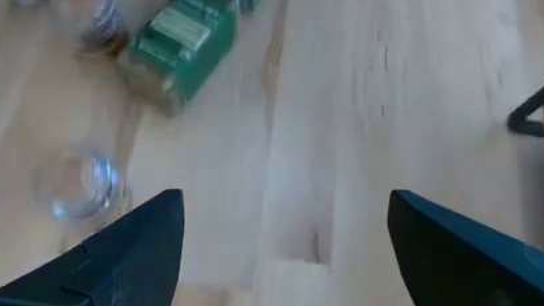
Need depth of pixel <495, 213> from the camera. Give it in cm. Leave out the unit.

27.6

Need depth of pixel <224, 48> from the camera. Give it in cm. Leave out the unit.

29.4

Is it the case that pixel <54, 278> lies farther from the camera than pixel <322, 154>? Answer yes or no.

No.

So how far is pixel <322, 154> from pixel <224, 48>, in cm? Leave out the unit.

9.9

Find the distance between pixel <31, 265> and the camera. Give it in cm. Leave out the unit.

24.3

Quick one: depth of pixel <299, 261>, in cm? Leave out the unit.

25.6

Pixel <263, 137> is how far from the camera, in cm? Leave out the unit.

28.4

